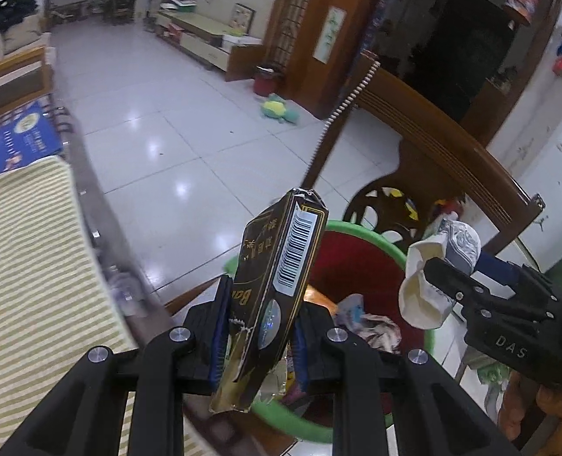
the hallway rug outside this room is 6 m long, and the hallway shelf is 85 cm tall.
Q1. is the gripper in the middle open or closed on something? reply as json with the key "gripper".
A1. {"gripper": "closed"}

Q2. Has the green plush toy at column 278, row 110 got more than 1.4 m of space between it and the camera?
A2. yep

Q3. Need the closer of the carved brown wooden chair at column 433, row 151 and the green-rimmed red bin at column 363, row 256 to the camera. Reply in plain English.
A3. Checking the carved brown wooden chair at column 433, row 151 against the green-rimmed red bin at column 363, row 256, the one with less depth is the green-rimmed red bin.

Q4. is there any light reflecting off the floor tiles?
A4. yes, there are soft bright reflections on the floor tiles.

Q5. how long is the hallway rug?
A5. the hallway rug is 6 m long.

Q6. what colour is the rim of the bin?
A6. the rim of the bin is green.

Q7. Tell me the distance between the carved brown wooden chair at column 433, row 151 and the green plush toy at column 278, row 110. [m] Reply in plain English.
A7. distance from the carved brown wooden chair at column 433, row 151 to the green plush toy at column 278, row 110 is roughly 1.70 m

